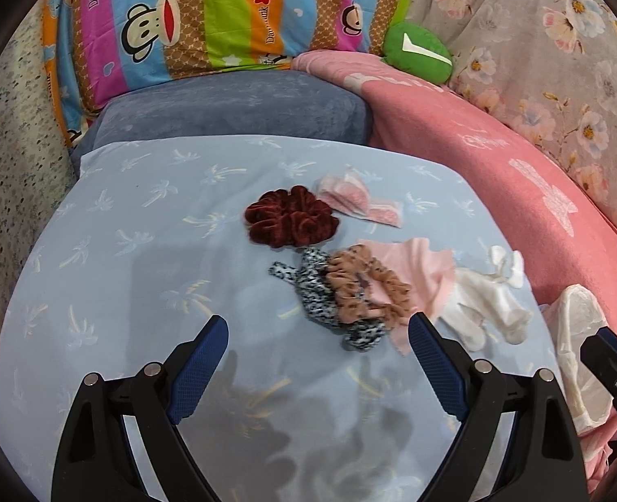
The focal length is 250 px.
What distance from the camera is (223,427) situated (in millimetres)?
125

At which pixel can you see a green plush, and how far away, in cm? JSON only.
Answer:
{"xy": [418, 49], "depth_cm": 76.5}

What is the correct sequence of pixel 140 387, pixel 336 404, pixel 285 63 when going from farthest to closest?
pixel 285 63, pixel 336 404, pixel 140 387

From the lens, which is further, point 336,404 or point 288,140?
point 288,140

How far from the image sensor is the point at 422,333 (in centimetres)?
9.4

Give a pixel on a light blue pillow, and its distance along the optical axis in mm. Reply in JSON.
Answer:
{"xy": [109, 266], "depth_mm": 184}

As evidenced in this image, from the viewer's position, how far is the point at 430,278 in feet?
0.64

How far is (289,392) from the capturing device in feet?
0.48

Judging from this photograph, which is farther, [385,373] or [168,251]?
[168,251]

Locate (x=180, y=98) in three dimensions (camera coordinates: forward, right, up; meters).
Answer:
(0.463, -0.312, 0.362)

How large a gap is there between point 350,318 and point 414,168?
299mm

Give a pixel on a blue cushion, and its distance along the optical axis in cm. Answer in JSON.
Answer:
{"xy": [231, 107], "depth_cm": 45.5}

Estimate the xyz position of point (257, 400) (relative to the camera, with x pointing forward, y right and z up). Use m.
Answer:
(0.141, -0.034, -0.097)

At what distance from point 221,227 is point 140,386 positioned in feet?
0.61

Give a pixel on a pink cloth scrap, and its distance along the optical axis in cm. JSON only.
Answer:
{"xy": [415, 266], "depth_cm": 20.9}

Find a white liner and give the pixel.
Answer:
(577, 347)

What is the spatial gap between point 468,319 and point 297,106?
1.819ft

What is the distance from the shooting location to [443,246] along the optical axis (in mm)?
255

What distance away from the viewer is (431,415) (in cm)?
14.1

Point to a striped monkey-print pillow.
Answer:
(190,25)

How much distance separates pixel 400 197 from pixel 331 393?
24.3 cm

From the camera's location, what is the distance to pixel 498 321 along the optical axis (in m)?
0.16

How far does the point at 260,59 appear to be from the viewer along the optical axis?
2.255 ft
